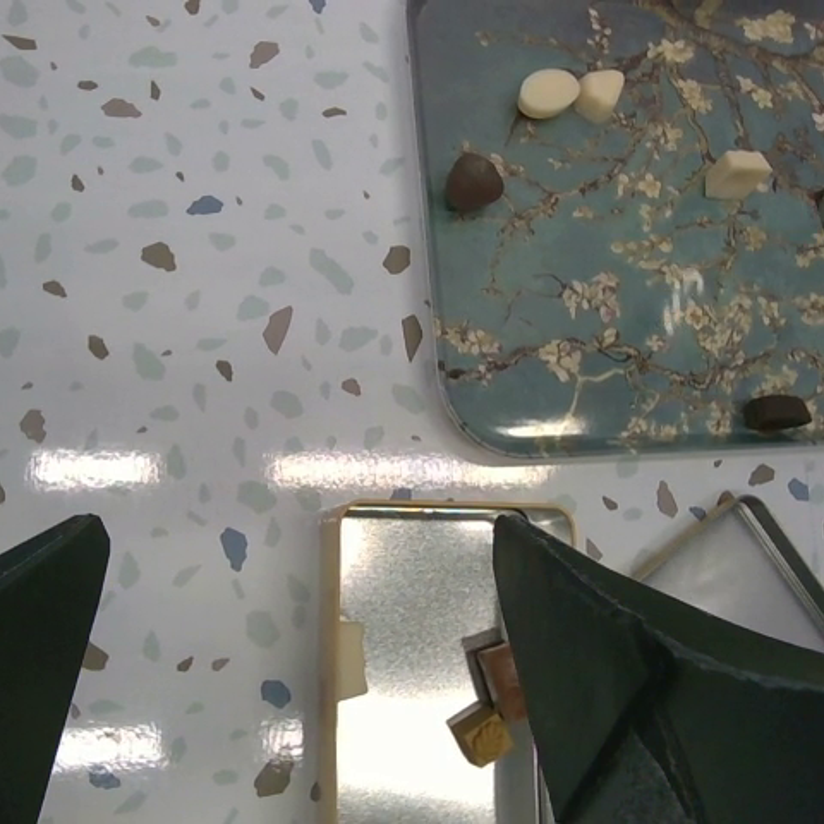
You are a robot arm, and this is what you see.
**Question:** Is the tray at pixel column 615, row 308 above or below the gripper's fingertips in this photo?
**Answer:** above

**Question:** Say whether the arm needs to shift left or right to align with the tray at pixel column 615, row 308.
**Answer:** right

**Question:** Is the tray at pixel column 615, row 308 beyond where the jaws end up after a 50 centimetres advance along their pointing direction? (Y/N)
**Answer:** N

